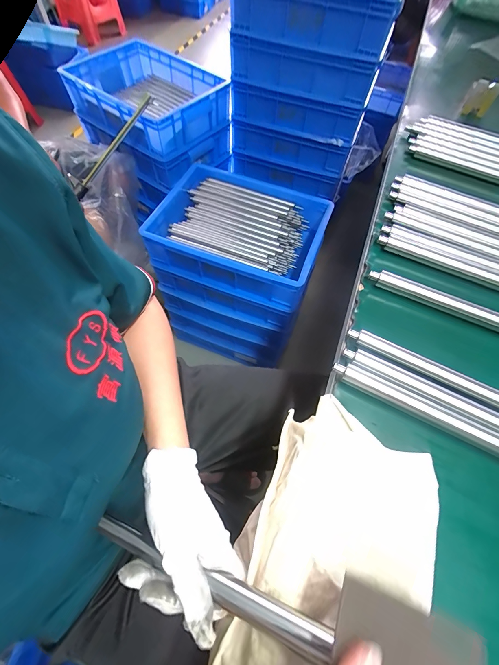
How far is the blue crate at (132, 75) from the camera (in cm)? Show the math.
Opposite edges: (64, 85), (230, 85)
Physical size ≈ 47.8 cm
Apparent size = 230 - 64 = 166 px
Focal length ≈ 300 px
Depth = focal length * physical size / apparent size = 300 * 47.8 / 166 = 86.4 cm
